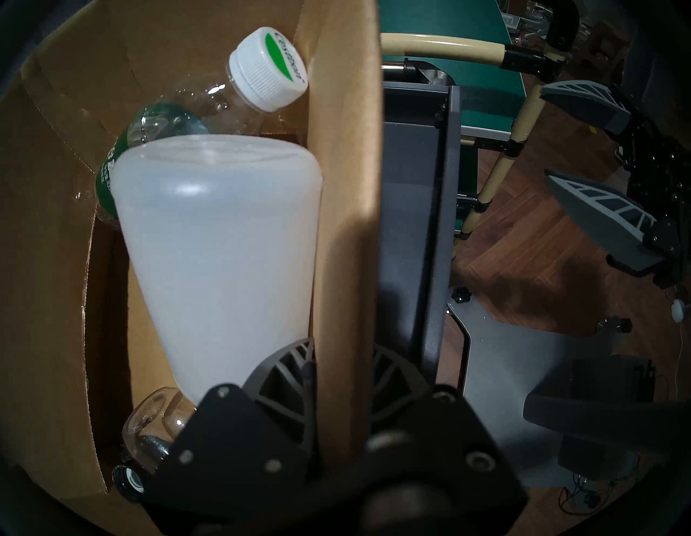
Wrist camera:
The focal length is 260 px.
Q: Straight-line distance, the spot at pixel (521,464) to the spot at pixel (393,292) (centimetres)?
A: 97.9 cm
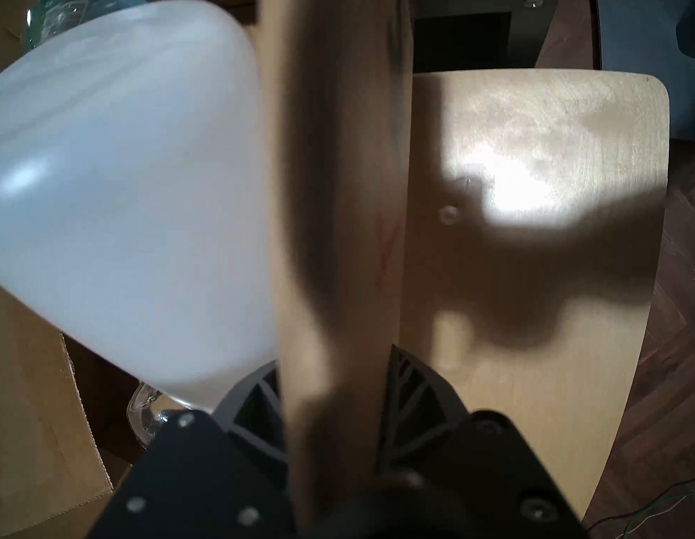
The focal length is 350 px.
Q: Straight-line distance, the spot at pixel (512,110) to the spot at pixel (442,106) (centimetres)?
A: 6.0 cm
